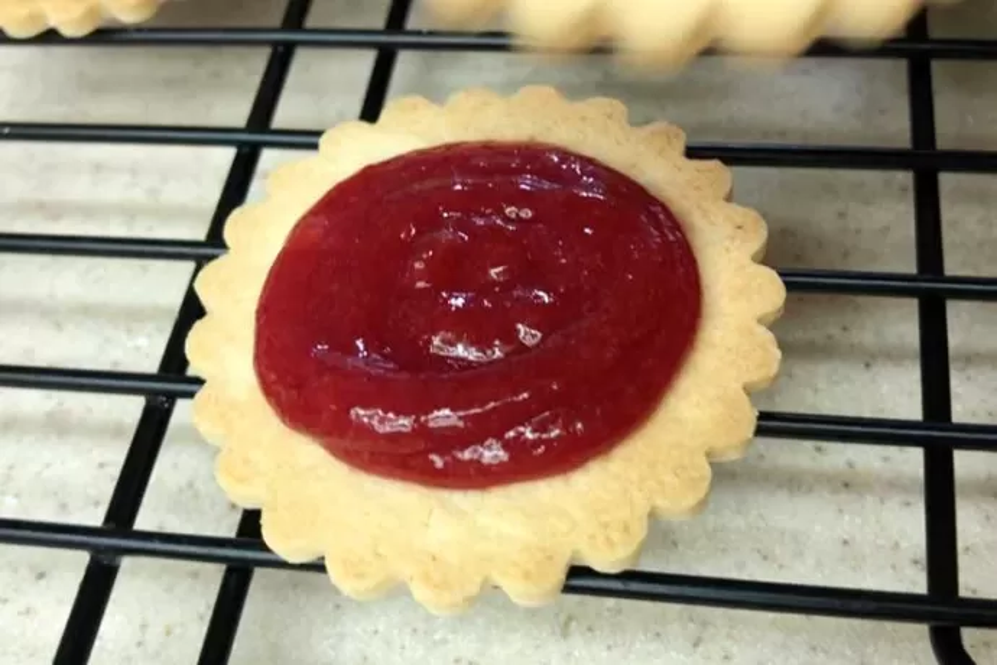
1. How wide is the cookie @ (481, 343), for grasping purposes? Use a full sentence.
The physical width of the cookie @ (481, 343) comes out to 2.5 inches.
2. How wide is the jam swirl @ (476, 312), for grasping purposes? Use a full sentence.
The physical width of the jam swirl @ (476, 312) comes out to 1.9 inches.
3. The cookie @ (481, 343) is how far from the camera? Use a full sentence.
The cookie @ (481, 343) lies at roughly 8.0 inches from the camera.
